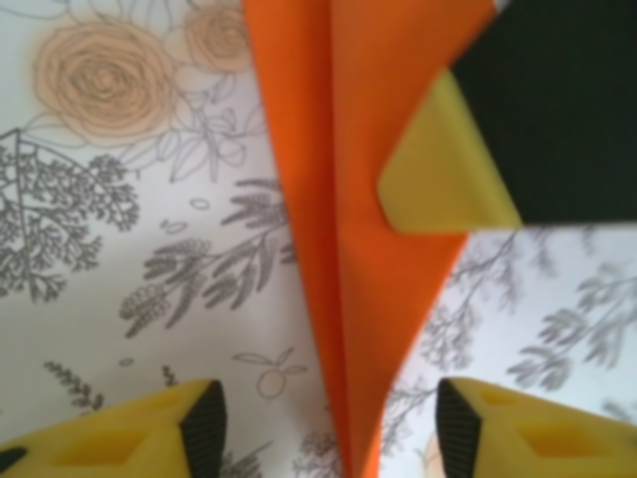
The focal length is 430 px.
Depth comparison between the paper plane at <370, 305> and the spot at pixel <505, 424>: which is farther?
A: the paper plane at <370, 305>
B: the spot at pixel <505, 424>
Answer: A
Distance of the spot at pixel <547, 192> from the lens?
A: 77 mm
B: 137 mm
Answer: A
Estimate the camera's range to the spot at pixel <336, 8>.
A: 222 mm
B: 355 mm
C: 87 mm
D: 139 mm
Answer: D
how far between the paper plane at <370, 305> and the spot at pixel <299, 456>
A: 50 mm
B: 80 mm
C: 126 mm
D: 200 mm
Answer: A
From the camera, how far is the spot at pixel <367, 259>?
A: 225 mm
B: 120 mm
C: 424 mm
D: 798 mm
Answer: B
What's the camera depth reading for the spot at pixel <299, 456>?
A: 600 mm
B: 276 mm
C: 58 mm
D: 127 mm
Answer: D
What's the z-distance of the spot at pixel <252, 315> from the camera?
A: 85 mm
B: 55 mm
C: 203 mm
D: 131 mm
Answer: D
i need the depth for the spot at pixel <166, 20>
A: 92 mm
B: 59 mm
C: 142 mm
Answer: C
